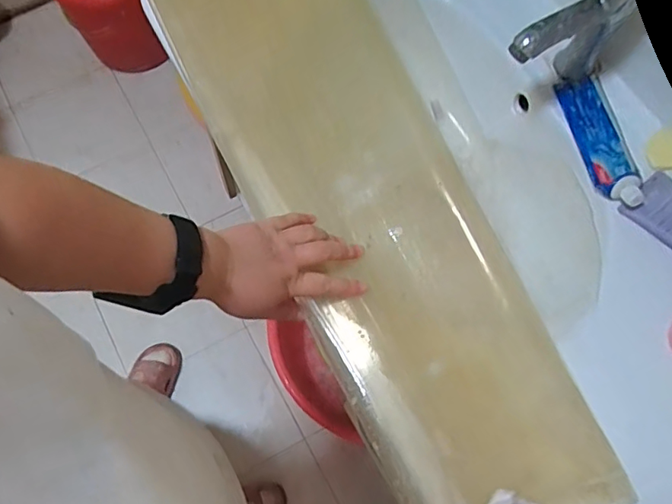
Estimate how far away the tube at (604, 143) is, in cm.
59.1
